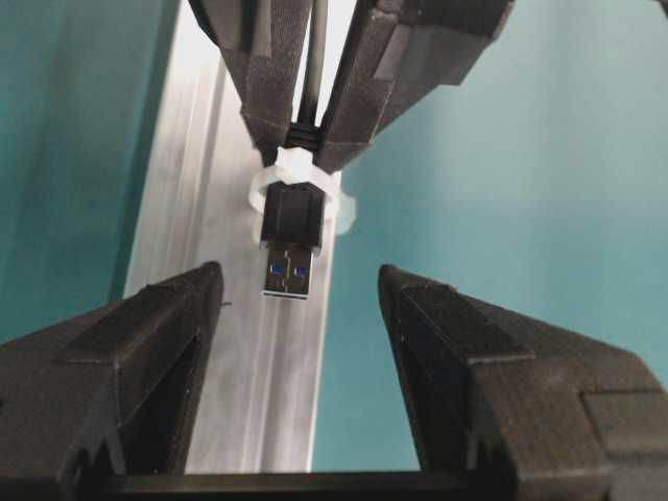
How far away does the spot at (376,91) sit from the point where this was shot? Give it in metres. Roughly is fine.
about 0.14 m
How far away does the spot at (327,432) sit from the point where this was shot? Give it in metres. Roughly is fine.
about 0.21 m
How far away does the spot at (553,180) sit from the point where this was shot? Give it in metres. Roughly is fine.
about 0.25 m
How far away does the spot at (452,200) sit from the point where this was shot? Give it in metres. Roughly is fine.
about 0.24 m
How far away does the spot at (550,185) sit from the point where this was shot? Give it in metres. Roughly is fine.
about 0.25 m
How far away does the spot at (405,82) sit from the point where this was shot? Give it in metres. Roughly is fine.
about 0.14 m
